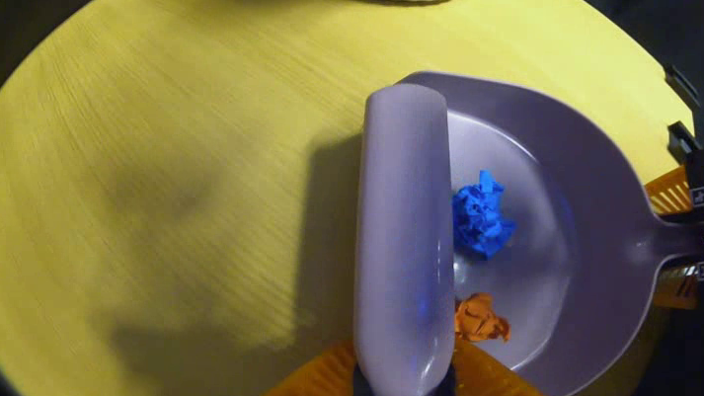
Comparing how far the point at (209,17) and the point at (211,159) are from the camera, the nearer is the point at (211,159).
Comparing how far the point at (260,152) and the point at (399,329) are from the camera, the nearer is the point at (399,329).
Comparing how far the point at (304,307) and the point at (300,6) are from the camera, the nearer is the point at (304,307).
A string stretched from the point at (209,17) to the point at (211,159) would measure 14 cm.
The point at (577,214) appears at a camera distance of 16 cm.
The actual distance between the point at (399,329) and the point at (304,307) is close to 6 cm.
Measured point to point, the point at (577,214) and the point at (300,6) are 25 cm apart.
